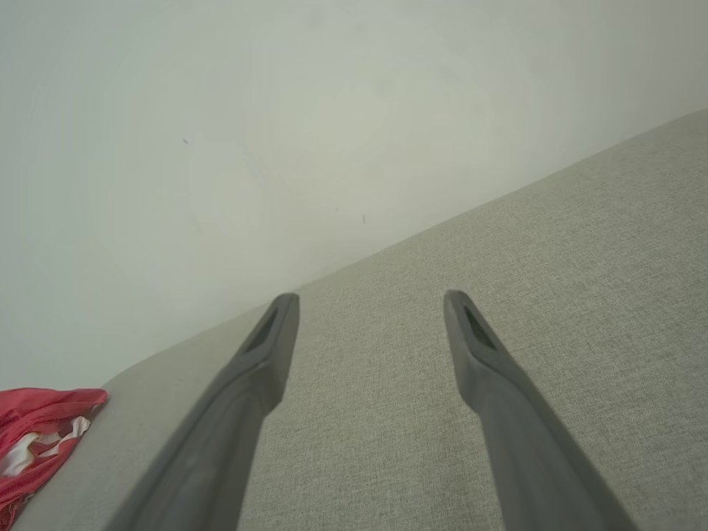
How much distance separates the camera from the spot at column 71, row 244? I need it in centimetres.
74.2 centimetres
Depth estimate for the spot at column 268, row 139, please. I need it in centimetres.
60.1 centimetres
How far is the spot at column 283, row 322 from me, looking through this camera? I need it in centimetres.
9.8 centimetres
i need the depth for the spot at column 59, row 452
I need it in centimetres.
46.1 centimetres
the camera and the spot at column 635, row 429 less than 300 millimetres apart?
yep
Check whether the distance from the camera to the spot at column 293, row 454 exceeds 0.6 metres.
nope
